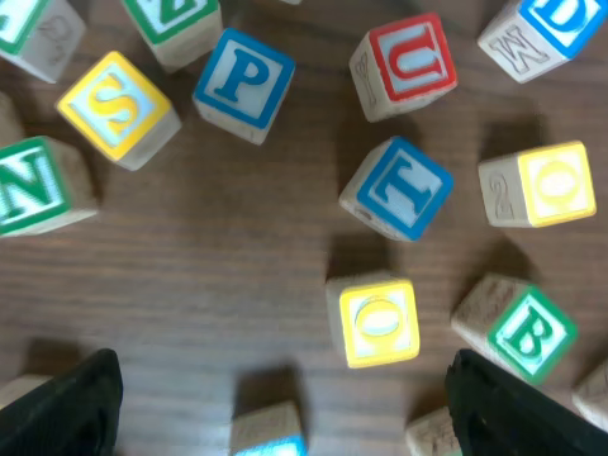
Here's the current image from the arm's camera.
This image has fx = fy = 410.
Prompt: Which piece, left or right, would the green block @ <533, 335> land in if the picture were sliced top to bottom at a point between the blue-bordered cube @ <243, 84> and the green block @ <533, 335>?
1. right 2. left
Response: 1

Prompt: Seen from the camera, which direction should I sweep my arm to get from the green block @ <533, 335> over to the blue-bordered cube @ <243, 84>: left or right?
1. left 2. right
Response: 1

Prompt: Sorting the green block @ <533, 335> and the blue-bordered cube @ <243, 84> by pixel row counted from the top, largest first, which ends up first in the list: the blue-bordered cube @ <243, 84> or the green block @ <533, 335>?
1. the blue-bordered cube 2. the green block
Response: 2

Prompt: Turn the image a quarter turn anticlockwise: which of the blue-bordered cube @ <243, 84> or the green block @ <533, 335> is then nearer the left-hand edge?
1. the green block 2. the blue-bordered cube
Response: 2

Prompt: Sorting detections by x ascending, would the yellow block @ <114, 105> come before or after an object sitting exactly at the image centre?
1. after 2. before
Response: 2

